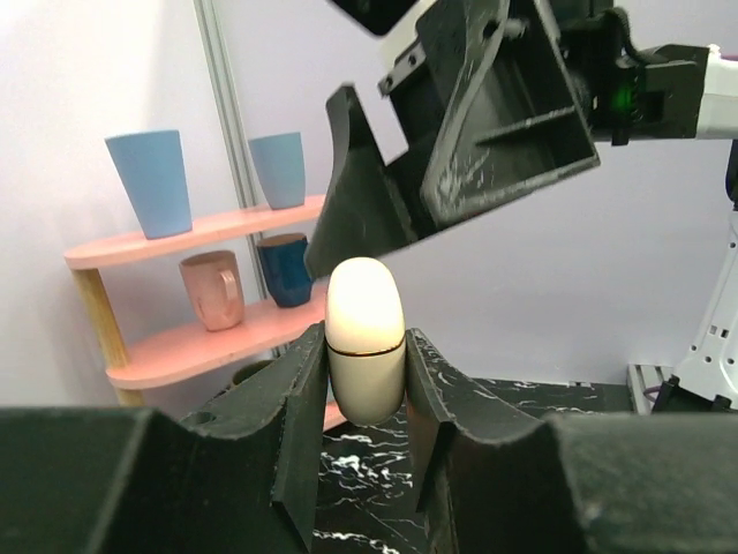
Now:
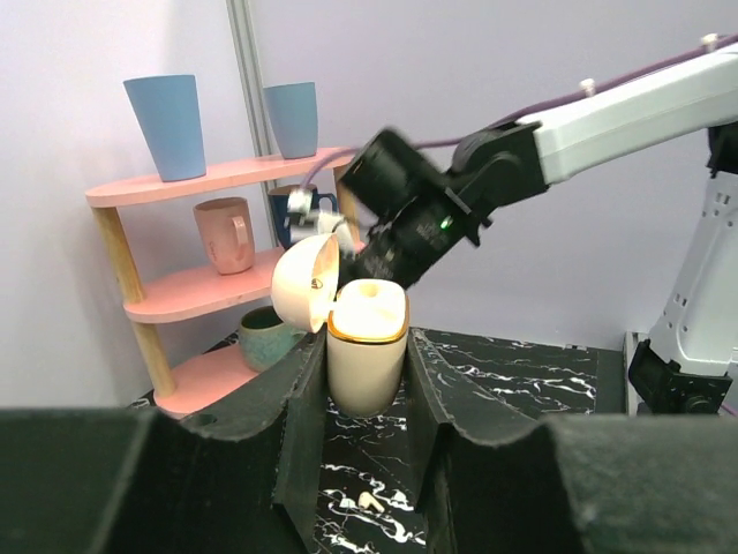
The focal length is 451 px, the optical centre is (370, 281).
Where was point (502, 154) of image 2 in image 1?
moved
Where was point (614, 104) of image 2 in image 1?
moved
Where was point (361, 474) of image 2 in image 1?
[372, 542]
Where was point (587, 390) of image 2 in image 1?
hidden
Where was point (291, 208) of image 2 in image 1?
moved
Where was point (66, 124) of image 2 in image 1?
[44, 185]
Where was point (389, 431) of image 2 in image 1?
[397, 489]
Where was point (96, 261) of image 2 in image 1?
[76, 325]
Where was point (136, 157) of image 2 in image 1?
[118, 215]
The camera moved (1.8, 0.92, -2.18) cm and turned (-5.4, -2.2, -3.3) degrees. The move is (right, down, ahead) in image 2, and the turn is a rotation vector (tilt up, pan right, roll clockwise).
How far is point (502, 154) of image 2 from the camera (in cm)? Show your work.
Same point in image 1: it moved, so can't triangulate
Estimated depth ~ 36.6 cm
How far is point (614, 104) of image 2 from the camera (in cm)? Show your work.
Same point in image 1: it moved, so can't triangulate
Estimated depth ~ 35.2 cm
